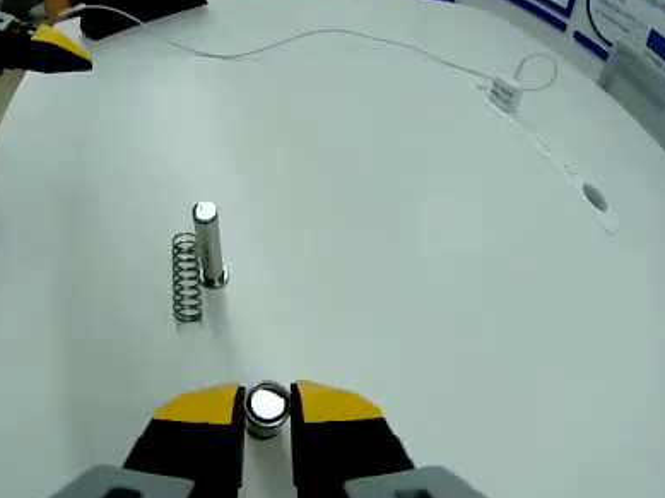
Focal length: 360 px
Measured from the camera, the closer of the spot at pixel (511, 149) and the spot at pixel (382, 67) is the spot at pixel (511, 149).
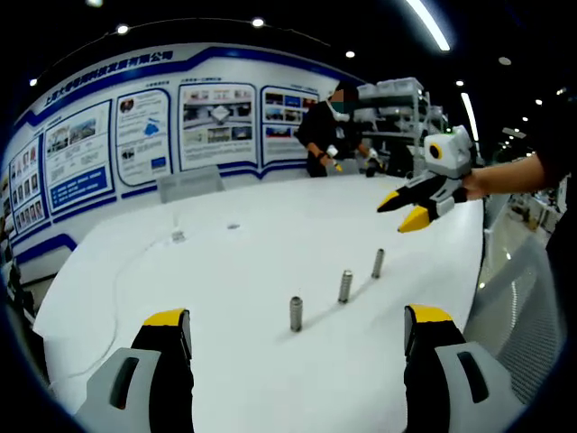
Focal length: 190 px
Measured from the camera, the closer of the spot at pixel (143, 225) and the spot at pixel (296, 111) is the spot at pixel (143, 225).
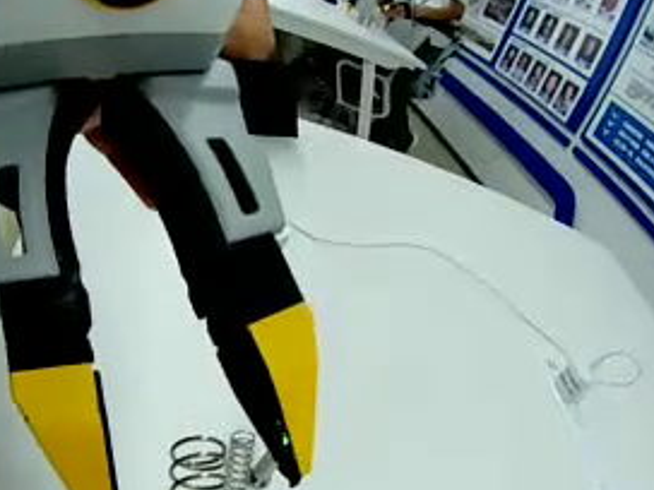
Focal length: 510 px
Measured from the camera, the closer of the spot at pixel (573, 126) and the spot at pixel (90, 202) is the spot at pixel (90, 202).
